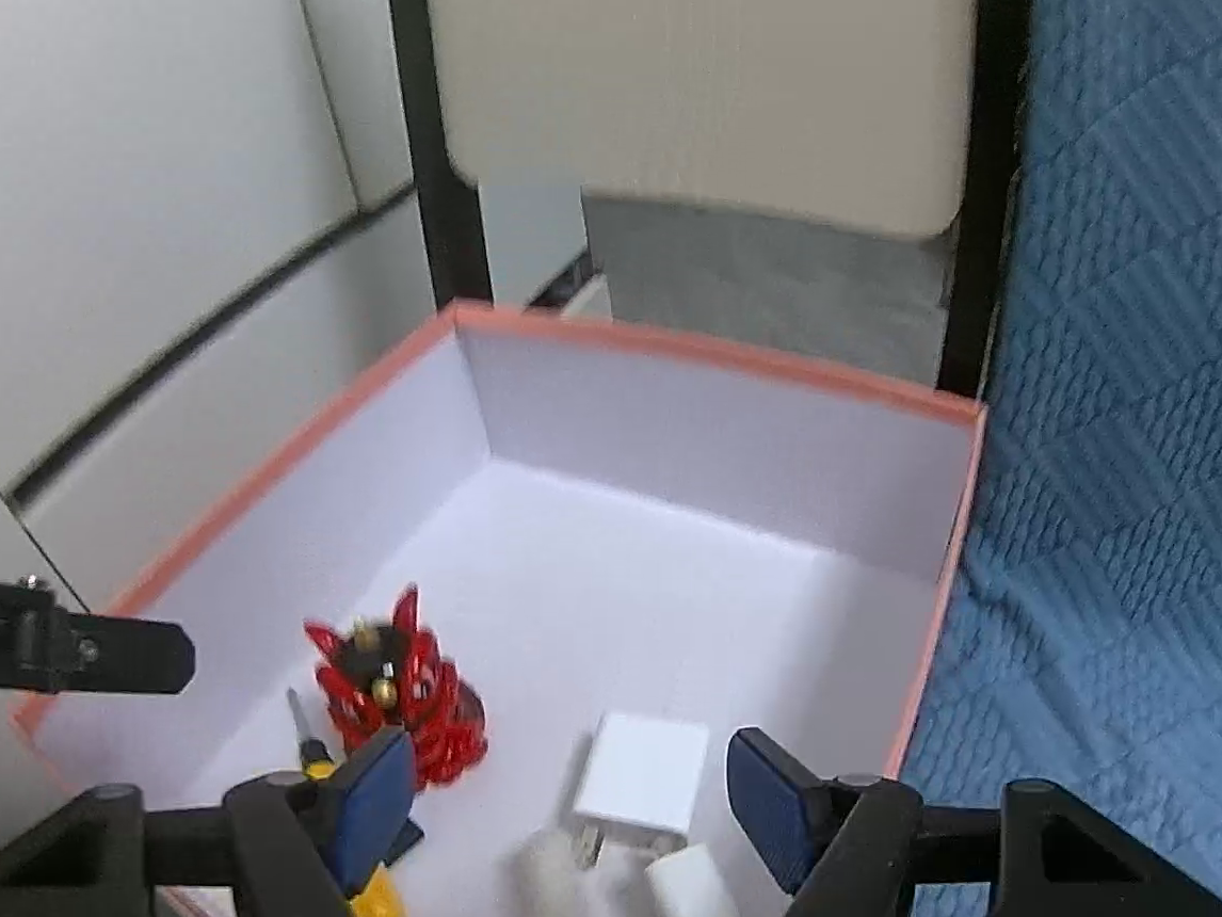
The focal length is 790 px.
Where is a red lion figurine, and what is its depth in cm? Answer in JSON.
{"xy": [388, 672], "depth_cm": 32.5}
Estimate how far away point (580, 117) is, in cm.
39.3
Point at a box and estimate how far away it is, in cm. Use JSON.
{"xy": [625, 518], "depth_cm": 47.2}
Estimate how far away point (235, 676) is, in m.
0.397
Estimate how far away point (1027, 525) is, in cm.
37.4
